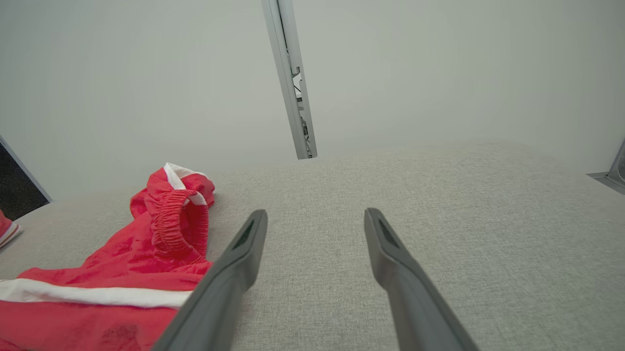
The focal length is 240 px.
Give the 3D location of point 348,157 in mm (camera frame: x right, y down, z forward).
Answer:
(66, -69, 448)

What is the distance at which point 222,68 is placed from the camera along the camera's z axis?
0.65 meters

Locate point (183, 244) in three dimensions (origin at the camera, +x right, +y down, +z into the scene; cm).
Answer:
(-11.9, 4.7, 22.3)

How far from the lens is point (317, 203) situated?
313mm

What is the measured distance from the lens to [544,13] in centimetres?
54.0

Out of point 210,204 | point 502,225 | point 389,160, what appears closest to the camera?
point 502,225

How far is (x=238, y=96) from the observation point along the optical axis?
0.68m

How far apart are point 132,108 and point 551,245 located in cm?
94.8

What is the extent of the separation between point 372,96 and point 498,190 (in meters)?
0.47

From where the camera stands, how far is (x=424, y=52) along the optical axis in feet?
2.00

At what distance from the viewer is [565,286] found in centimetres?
17.7

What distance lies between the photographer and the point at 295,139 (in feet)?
2.45

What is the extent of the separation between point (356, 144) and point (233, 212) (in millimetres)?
521

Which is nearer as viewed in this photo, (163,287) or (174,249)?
(163,287)

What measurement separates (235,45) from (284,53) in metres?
0.13

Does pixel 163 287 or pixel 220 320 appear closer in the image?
pixel 220 320

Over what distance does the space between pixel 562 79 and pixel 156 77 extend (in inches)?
43.37

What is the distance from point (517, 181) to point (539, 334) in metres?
0.21

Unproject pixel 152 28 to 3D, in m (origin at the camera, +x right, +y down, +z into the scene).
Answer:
(-0.411, -0.427, 0.602)

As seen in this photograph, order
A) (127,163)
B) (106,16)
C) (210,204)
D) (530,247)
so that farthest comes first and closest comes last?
(127,163), (106,16), (210,204), (530,247)

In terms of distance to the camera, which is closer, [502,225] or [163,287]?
[163,287]

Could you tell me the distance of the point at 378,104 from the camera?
0.68m

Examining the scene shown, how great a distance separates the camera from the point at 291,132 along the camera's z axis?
0.73 meters
